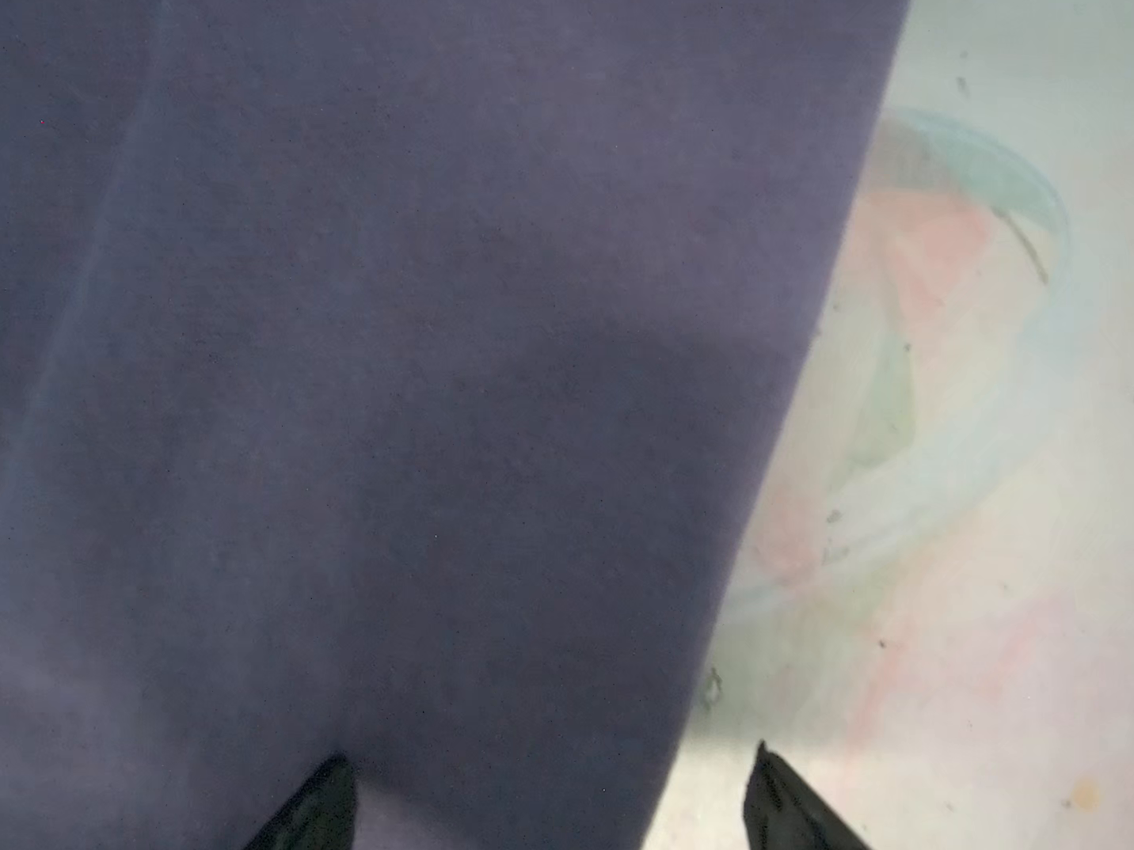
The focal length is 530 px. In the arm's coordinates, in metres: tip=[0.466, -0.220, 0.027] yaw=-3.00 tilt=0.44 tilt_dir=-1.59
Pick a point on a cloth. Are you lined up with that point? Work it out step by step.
Cloth: pixel (316, 274)
Where the gripper would land: (554, 733)
Error right in the image ≈ -0.042 m
Error up in the image ≈ 0.079 m
Image right, in the arm's axes = (cos(yaw), sin(yaw)) = (cos(-3.00), sin(-3.00)) = (-0.990, -0.141)
Image up, in the arm's axes = (-sin(yaw), cos(yaw)) = (0.141, -0.990)
Move = error right × image right + error up × image up = -0.042 × (-0.990, -0.141) + 0.079 × (0.141, -0.990) = (0.053, -0.072) m
New position = tip + move = (0.466, -0.220) + (0.053, -0.072) = (0.519, -0.292) m
Length of the move = √(0.053² + (-0.072)²) = 0.089 m
Lined up (within 0.02 m)? 0.089 ≥ 0.02, so no
